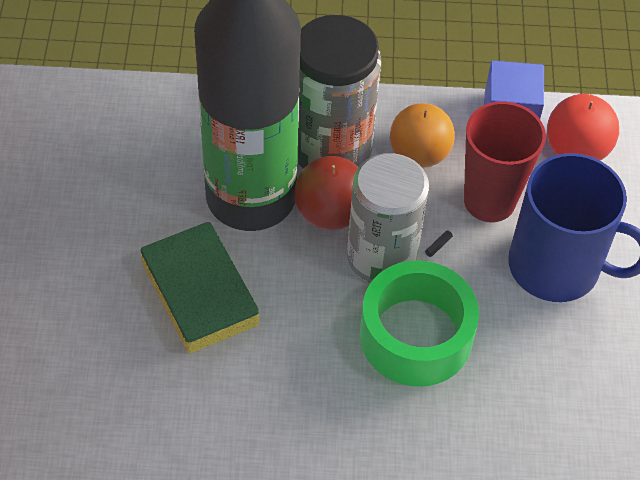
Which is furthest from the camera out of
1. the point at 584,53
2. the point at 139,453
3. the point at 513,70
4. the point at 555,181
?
the point at 584,53

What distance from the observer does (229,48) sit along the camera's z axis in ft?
3.506

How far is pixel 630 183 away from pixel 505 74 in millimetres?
163

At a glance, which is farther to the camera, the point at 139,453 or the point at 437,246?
the point at 437,246

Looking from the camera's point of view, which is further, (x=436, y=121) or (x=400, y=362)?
(x=436, y=121)

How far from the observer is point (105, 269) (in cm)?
124.0

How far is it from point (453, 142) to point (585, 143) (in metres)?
0.126

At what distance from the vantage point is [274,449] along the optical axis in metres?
1.145

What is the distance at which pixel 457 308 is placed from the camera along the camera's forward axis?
119.6cm

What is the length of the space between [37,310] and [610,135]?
56.5 cm

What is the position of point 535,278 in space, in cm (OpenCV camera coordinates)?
(19.7, 3.5, 121.6)

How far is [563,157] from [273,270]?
0.285 metres

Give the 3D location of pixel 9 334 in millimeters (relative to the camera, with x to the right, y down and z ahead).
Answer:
(-279, 85, 1199)

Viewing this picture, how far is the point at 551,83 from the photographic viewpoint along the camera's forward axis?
2.596 metres

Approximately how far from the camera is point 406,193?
3.768 ft

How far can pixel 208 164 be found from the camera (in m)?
1.215

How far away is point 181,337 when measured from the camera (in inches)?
46.90

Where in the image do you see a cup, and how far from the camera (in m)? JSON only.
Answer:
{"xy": [501, 142], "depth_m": 1.264}
